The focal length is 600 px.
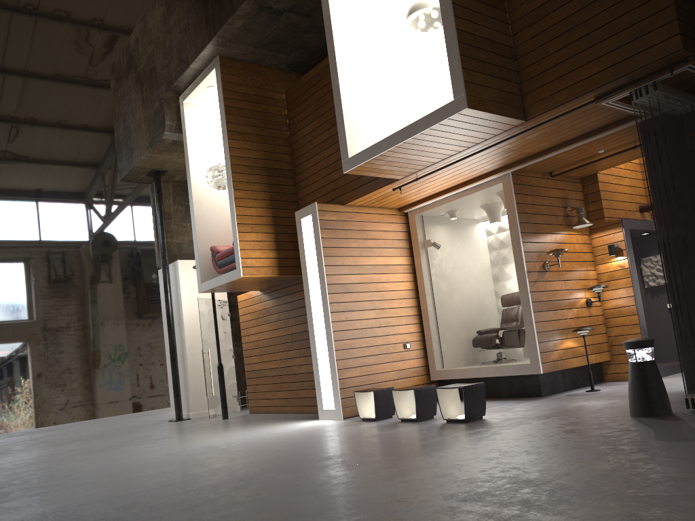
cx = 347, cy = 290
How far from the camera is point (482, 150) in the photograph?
6.89 m

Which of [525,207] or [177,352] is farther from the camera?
[177,352]

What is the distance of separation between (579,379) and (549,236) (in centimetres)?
208

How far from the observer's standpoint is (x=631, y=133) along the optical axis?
7.19 meters

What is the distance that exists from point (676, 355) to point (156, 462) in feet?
25.4

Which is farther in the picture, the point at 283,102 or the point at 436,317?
the point at 283,102

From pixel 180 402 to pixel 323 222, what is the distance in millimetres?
5473

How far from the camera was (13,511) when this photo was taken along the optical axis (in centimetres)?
464

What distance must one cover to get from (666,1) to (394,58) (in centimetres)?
358

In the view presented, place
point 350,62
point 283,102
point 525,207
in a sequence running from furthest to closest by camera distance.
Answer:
point 283,102
point 525,207
point 350,62

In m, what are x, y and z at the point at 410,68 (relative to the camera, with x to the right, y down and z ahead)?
(0.86, -3.01, 8.15)

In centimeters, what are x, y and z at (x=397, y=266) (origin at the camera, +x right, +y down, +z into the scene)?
(77, -37, 934)

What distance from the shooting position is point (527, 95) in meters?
6.30

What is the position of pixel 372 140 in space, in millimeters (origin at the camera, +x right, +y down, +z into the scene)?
(318, -1872, 7510)

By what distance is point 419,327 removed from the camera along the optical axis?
9.41 m

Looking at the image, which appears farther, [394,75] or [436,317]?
[436,317]

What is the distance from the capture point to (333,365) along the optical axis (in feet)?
27.5

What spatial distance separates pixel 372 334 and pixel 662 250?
4.27 m

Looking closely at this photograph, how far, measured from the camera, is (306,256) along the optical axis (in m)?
8.82

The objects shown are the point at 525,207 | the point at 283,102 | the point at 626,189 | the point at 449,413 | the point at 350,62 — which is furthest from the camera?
the point at 283,102

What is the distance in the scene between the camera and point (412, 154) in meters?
6.93

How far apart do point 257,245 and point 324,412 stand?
2730 mm

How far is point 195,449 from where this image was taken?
7.05 metres
